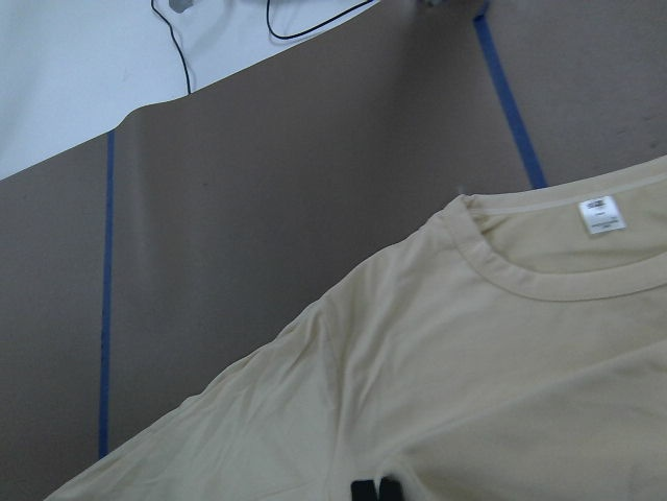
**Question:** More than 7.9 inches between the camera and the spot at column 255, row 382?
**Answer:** Yes

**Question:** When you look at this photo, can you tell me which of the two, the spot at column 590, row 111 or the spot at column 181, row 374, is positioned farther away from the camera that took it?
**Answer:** The spot at column 181, row 374

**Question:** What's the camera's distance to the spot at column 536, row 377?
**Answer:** Roughly 12 inches

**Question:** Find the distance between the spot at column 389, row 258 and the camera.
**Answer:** Roughly 14 inches

